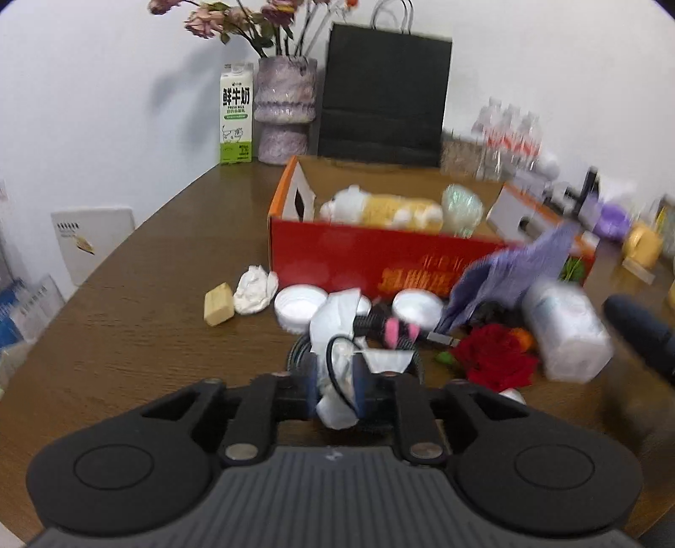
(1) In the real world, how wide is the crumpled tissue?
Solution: approximately 1.1 in
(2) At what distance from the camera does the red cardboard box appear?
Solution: approximately 9.3 in
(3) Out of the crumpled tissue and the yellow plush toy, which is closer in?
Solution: the crumpled tissue
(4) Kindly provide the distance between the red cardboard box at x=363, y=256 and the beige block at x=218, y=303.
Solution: approximately 4.5 in
